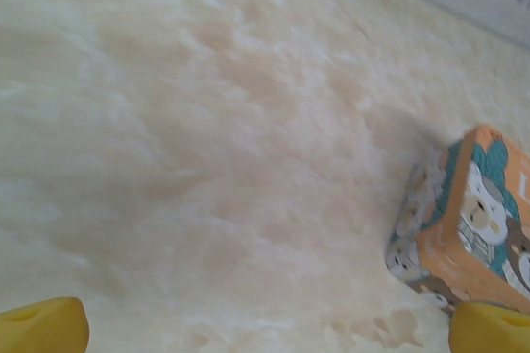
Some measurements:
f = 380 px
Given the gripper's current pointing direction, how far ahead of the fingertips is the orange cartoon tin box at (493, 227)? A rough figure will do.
The orange cartoon tin box at (493, 227): 145 mm.
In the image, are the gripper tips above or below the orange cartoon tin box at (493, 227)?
The gripper tips appear below the orange cartoon tin box at (493, 227) in the image.
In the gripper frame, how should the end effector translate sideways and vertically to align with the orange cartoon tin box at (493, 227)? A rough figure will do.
You'd move 151 mm to the right and 66 mm down.
